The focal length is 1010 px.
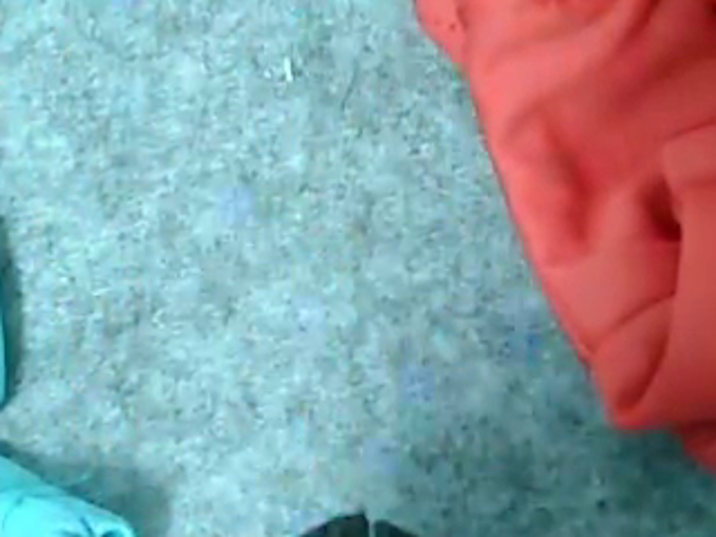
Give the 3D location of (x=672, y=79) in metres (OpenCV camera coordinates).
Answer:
(0.041, -0.025, 0.133)

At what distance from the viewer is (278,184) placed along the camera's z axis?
161 millimetres

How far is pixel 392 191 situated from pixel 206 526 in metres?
0.058

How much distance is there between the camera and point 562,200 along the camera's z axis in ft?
0.438

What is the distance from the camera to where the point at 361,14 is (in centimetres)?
16.5

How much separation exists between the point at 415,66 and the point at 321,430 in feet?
0.191

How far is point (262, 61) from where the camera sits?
0.167 m

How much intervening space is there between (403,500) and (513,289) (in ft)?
0.114

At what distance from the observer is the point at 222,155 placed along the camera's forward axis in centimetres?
16.4

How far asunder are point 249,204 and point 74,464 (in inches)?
1.89

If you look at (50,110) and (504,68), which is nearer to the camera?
(504,68)

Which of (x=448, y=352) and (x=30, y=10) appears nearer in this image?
(x=448, y=352)

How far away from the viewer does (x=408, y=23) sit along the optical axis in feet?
0.534

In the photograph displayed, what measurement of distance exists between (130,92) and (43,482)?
63 millimetres

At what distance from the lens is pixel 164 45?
0.562 ft

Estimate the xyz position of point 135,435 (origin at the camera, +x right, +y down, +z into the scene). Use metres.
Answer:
(-0.034, 0.026, 0.156)

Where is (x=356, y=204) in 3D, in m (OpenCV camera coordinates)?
(0.000, -0.010, 0.157)

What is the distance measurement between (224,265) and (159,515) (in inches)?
1.55

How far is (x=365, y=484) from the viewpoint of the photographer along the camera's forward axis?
14.6 centimetres

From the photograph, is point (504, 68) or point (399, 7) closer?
point (504, 68)

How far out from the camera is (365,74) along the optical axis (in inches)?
6.38
